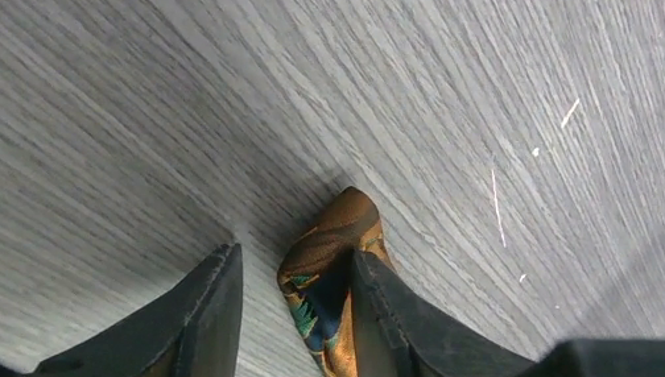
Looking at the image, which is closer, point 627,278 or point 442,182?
point 442,182

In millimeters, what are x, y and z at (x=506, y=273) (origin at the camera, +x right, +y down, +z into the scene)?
(65, 32, 219)

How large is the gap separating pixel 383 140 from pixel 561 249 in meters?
0.112

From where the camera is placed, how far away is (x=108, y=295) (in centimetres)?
13.5

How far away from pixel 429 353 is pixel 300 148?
3.14 inches

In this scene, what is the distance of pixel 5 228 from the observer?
0.116 meters

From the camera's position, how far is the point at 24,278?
0.123 metres

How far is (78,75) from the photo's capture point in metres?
0.112

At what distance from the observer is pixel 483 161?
185mm

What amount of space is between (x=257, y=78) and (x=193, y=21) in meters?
0.020

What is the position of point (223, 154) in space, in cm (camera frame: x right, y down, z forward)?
(-2.6, -0.8, 13.6)

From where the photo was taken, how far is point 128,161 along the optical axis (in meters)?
0.124

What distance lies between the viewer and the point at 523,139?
19.1 centimetres

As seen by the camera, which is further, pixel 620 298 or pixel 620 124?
pixel 620 298

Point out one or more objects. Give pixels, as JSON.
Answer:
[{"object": "orange-patterned tie", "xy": [326, 294]}]

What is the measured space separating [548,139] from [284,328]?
4.29 inches

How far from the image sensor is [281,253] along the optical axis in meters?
0.158

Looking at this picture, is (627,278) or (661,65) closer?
(661,65)
